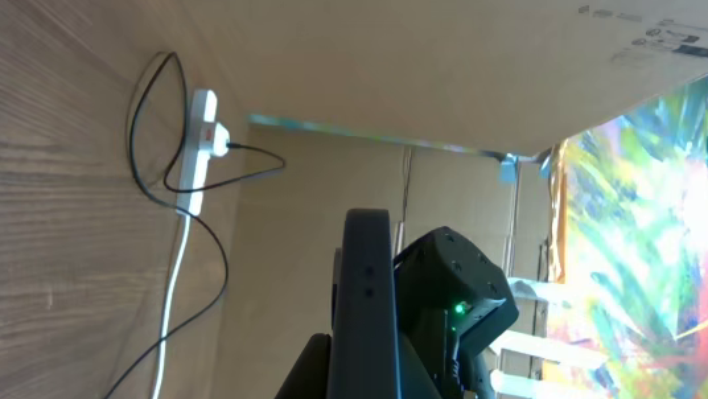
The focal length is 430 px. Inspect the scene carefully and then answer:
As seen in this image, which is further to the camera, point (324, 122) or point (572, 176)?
point (572, 176)

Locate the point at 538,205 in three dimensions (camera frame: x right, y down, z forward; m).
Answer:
(0.516, 0.017, 1.209)

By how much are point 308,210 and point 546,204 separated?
665 mm

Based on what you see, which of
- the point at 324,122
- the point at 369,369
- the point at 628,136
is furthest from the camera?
the point at 628,136

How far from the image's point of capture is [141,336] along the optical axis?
596 millimetres

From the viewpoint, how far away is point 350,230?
101 mm

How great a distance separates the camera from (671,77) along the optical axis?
0.648m

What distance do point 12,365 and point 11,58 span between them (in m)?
0.241

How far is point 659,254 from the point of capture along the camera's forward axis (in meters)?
1.225

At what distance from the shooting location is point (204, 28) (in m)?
0.677

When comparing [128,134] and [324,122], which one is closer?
[128,134]

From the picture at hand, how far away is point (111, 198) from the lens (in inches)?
18.42

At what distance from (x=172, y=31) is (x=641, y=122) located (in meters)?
1.286

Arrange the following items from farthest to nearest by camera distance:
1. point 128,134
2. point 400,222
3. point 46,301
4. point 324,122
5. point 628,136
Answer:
1. point 628,136
2. point 400,222
3. point 324,122
4. point 128,134
5. point 46,301

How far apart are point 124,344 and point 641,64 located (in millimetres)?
807

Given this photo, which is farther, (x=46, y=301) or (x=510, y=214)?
(x=510, y=214)

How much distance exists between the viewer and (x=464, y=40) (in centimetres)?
62.0

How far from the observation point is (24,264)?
13.40 inches

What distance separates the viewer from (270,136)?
1.174m

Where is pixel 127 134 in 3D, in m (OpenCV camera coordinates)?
(-0.259, -0.075, 0.485)

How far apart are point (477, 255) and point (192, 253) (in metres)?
0.629

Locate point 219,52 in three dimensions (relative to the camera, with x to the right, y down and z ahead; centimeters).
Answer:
(-23.8, -26.1, 75.8)

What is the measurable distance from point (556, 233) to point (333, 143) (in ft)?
2.203
